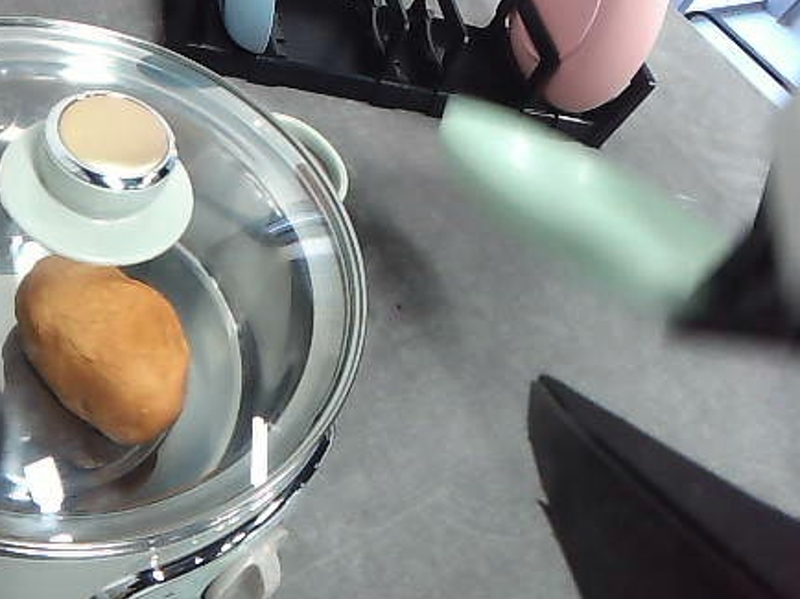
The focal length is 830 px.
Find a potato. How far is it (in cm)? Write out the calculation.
Location: (104, 340)
Opposite edges: (20, 287), (183, 398)
Size in the image = √((183 − 20)² + (398 − 287)²) = 197 px
True size ≈ 8.6 cm
Distance from the camera = focal length × true size / size in the image = 830 × 8.6 / 197 = 36.2 cm
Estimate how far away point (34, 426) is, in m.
0.385
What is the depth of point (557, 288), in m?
0.622
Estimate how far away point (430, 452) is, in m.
0.491
